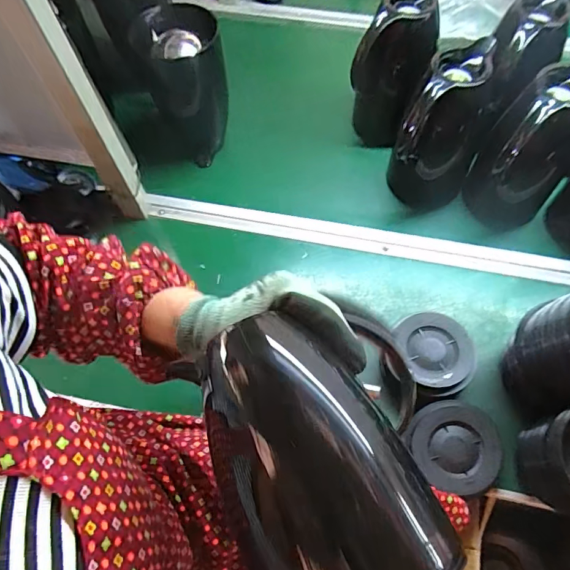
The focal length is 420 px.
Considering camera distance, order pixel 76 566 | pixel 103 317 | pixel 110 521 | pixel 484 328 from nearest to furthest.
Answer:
1. pixel 76 566
2. pixel 110 521
3. pixel 103 317
4. pixel 484 328

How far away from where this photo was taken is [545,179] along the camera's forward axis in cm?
65.8

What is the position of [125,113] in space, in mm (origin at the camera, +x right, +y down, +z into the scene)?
(-308, -317, 889)

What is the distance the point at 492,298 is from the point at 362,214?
10.38 inches

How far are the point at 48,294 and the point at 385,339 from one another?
282 mm

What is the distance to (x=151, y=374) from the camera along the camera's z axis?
0.357 m

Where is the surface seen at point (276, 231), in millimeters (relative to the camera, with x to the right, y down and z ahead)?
(-12, -78, 715)

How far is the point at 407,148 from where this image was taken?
0.627m

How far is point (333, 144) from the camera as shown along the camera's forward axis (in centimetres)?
79.3

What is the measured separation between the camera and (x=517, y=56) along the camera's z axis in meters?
0.646

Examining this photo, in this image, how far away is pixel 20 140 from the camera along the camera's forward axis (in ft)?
2.316

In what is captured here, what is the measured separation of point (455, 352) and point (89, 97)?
0.566 metres

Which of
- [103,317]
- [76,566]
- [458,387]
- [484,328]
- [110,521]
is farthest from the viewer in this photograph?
[484,328]

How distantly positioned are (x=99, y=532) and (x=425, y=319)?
464 millimetres

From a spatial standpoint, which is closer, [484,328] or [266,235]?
[484,328]

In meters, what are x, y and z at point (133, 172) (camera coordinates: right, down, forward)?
(-0.227, -0.159, 0.676)

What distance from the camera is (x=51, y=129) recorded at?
0.658 m

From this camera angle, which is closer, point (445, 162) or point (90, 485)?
point (90, 485)

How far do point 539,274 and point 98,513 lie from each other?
673mm

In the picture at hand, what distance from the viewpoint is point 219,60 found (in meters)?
0.672

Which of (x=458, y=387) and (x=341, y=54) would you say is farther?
(x=341, y=54)

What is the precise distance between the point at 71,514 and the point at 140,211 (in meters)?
0.559

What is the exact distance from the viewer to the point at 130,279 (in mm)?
342
